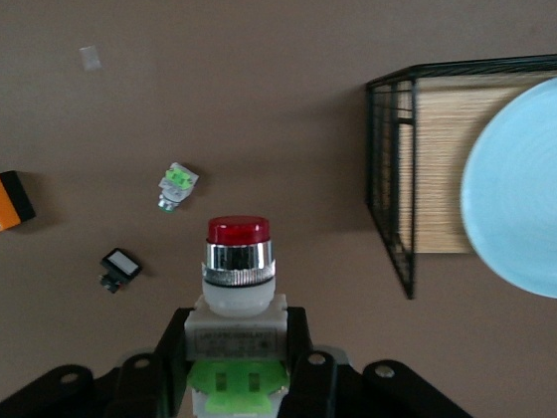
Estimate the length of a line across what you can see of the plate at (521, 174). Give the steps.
Physical size ~ 15.9 cm
Edge pixels: (520, 96), (520, 287)
Size in pixels = 287 - 96 = 191 px
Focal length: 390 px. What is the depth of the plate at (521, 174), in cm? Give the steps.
Distance = focal length * physical size / size in pixels = 390 * 15.9 / 191 = 32.5 cm
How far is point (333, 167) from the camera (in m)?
0.500
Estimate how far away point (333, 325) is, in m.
0.550
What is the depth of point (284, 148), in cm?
50.4
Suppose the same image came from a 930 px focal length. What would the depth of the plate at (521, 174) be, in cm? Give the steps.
Distance = focal length * physical size / size in pixels = 930 * 15.9 / 191 = 77.4 cm
